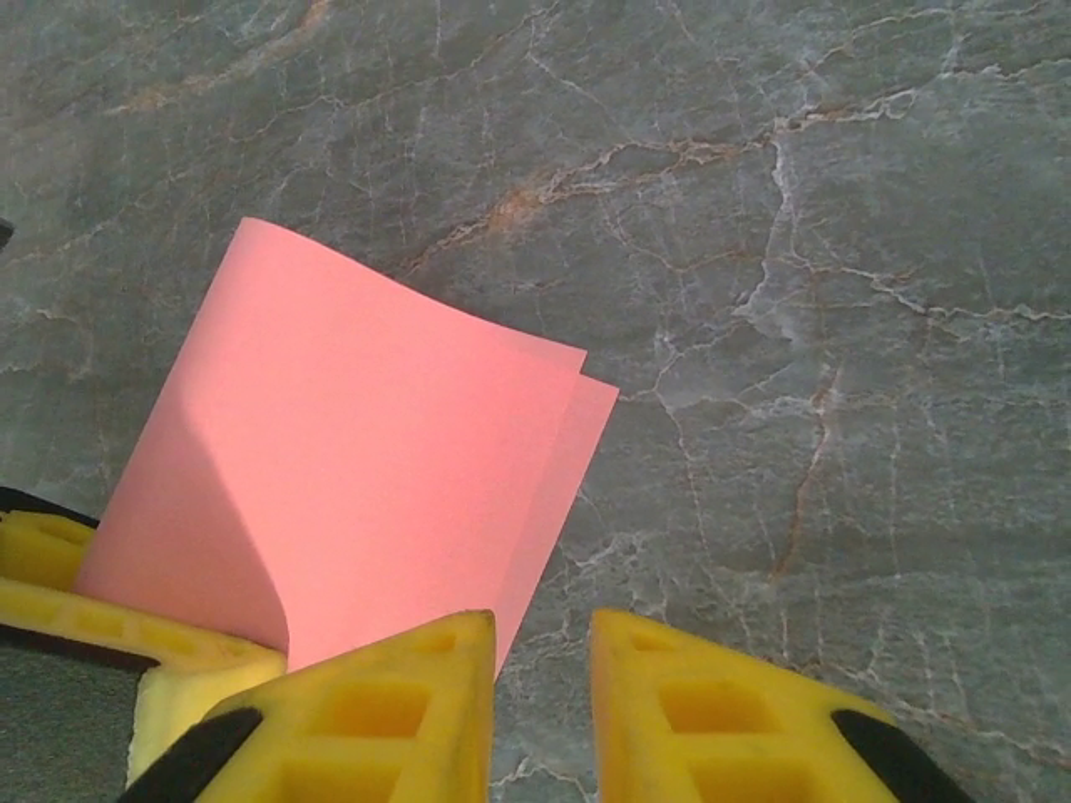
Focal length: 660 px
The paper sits 142 mm from the camera.
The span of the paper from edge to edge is 88 mm.
